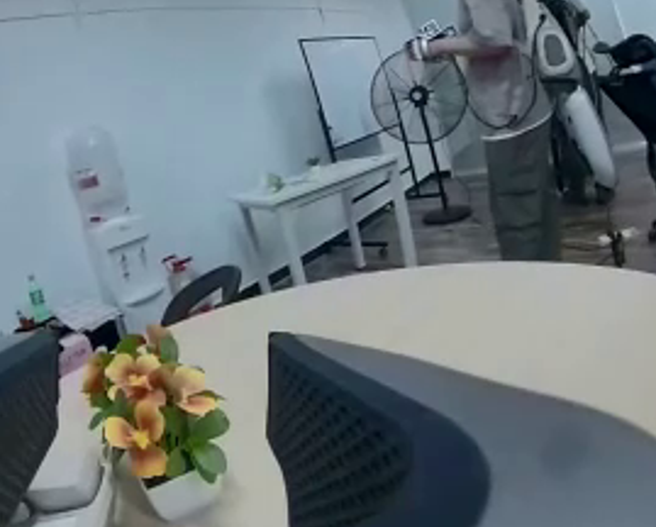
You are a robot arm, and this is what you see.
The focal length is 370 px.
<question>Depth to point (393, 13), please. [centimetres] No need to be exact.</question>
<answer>419 centimetres.</answer>
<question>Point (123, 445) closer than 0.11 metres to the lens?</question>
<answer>No.</answer>
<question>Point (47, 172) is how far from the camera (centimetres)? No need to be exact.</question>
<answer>149 centimetres.</answer>
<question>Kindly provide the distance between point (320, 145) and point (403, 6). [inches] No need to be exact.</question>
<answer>96 inches.</answer>
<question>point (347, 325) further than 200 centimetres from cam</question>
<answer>No.</answer>
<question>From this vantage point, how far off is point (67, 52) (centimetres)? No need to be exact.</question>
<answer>145 centimetres.</answer>
